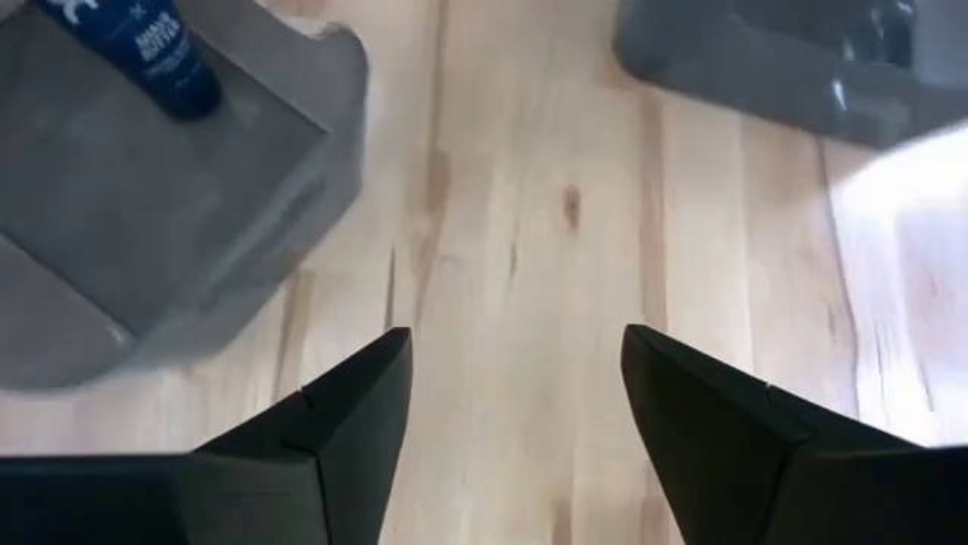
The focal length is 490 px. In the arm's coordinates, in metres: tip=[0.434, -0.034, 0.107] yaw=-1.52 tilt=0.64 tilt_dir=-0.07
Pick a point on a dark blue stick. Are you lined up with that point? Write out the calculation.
Dark blue stick: pixel (159, 53)
Spot straight below the gripper: (483, 379)
Error right in the picture ≈ -0.127 m
Error up in the picture ≈ 0.116 m
Picture right, in the arm's axes = (cos(yaw), sin(yaw)) = (cos(-1.52), sin(-1.52)) = (0.051, -0.999)
Picture up, in the arm's axes = (-sin(yaw), cos(yaw)) = (0.999, 0.051)
Move = error right × picture right + error up × picture up = -0.127 × (0.051, -0.999) + 0.116 × (0.999, 0.051) = (0.109, 0.133) m
Goal = tip + move = (0.434, -0.034) + (0.109, 0.133) = (0.543, 0.099) m
Distance to move = √(0.109² + 0.133²) = 0.172 m
Lined up (within 0.02 m)? 0.172 ≥ 0.02, so no
